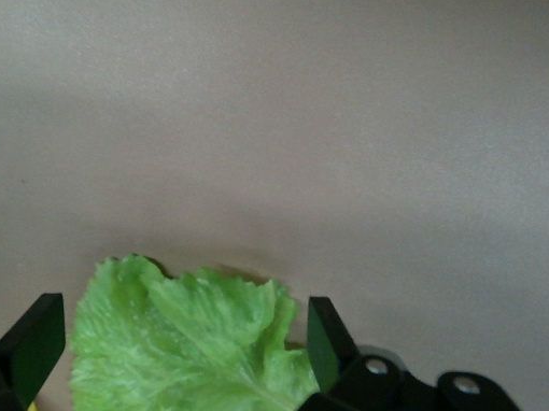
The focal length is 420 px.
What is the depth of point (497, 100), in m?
0.192
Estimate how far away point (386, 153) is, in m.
0.198
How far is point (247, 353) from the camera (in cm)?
19.3
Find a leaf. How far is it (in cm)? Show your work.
Position in the image: (191, 341)
Endpoints: (72, 332), (286, 332)
Apparent size = 286 - 72 = 214 px
True size ≈ 10.5 cm
Depth = focal length × true size / apparent size = 420 × 10.5 / 214 = 20.6 cm
